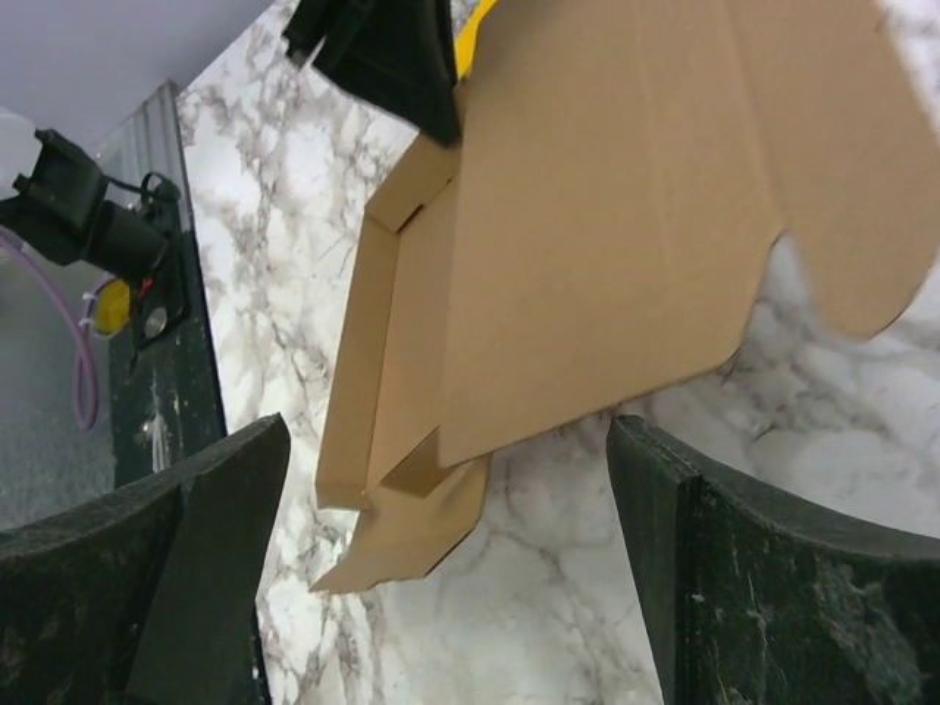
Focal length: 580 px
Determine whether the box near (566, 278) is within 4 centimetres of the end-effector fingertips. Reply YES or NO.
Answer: NO
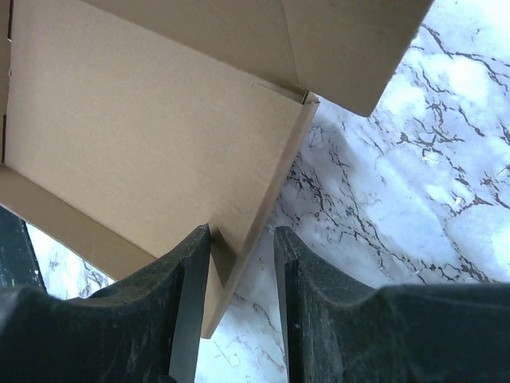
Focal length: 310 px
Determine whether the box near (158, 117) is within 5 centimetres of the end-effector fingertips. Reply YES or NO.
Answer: NO
